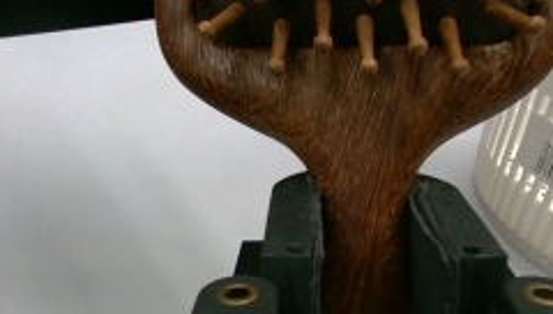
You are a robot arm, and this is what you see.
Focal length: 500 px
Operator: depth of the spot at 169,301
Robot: 22.0 centimeters
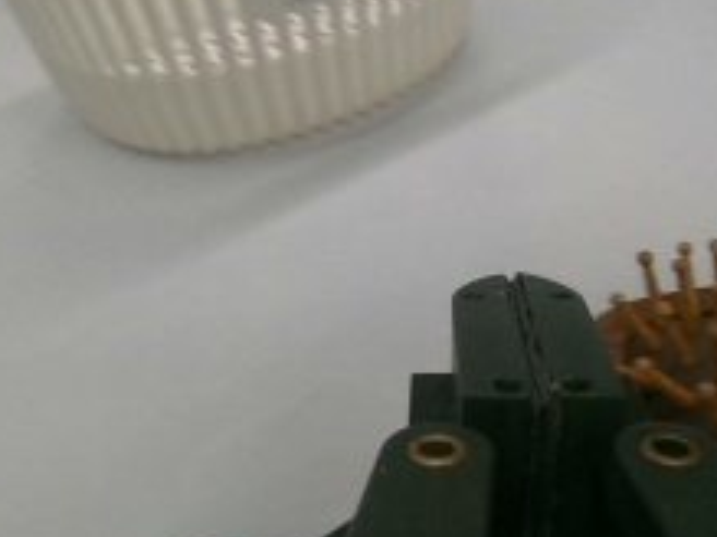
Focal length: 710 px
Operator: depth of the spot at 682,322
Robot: 12.0 centimeters
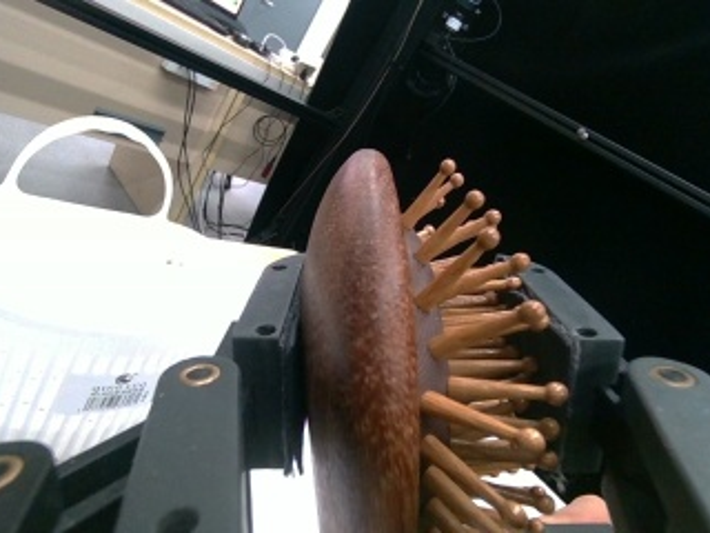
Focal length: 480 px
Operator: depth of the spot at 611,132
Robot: 116.1 centimeters
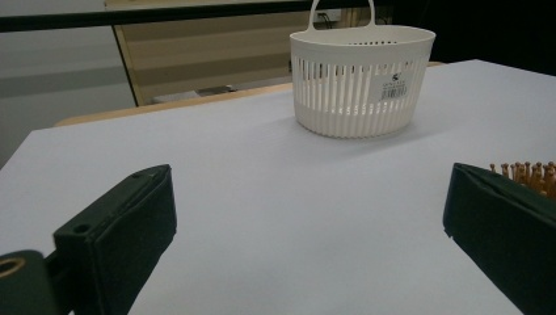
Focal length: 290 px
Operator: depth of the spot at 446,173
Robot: 25.9 centimeters
